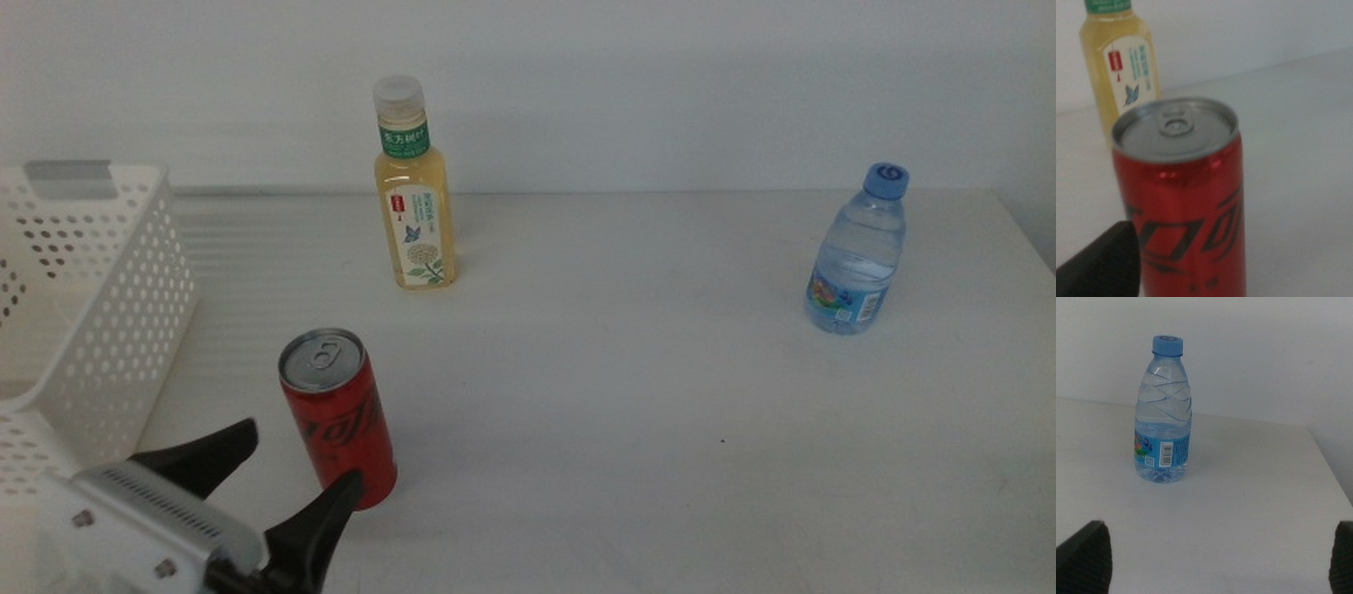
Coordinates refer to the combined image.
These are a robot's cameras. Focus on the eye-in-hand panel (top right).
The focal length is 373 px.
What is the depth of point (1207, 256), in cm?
17.2
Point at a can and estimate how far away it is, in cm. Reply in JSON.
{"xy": [1184, 206], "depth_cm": 15.3}
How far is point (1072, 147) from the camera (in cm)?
43.2
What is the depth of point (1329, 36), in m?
0.66
